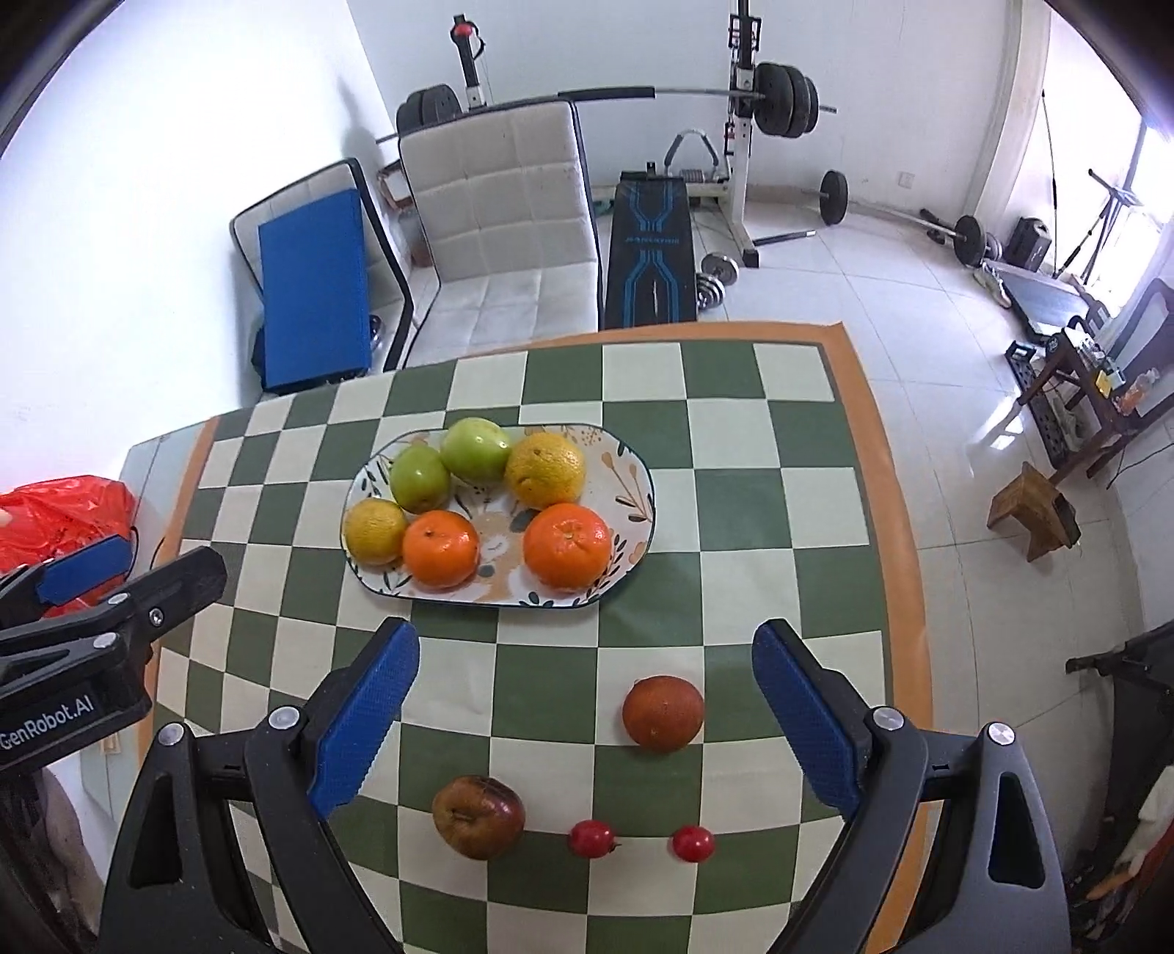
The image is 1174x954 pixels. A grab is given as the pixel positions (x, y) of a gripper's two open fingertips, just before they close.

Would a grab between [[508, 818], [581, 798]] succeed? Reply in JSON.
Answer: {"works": false, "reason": "misses"}

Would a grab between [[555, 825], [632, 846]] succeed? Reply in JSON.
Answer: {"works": true}

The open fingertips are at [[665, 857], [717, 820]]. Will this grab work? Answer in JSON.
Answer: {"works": true}

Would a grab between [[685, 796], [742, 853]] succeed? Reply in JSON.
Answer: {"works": false, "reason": "slips"}

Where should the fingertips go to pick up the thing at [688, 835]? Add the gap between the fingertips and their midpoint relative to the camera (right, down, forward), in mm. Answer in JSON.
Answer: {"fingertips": [[659, 851], [725, 829]], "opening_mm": 51, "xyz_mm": [79, 251, 255]}

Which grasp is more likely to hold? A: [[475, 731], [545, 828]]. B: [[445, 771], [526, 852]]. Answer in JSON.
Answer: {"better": "B", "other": "slips"}

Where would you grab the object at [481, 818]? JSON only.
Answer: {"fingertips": [[449, 768], [522, 855]]}

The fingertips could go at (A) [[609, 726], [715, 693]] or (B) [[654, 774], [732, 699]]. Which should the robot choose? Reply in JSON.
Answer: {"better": "A", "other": "slips"}

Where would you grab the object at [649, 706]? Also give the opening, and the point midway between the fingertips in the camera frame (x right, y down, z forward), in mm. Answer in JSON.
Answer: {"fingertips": [[627, 752], [698, 672]], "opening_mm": 76, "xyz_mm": [55, 151, 288]}

